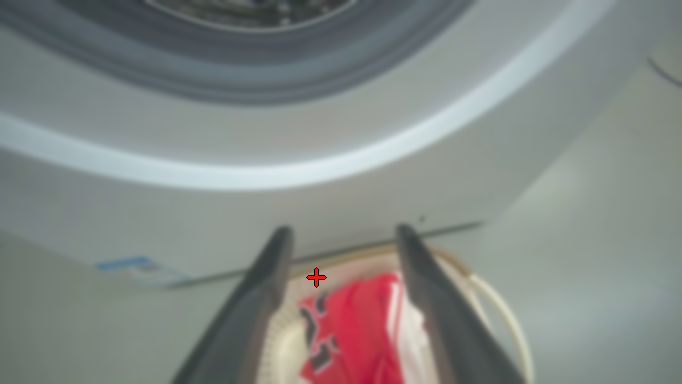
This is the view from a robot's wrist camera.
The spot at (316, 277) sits 30 cm from the camera.
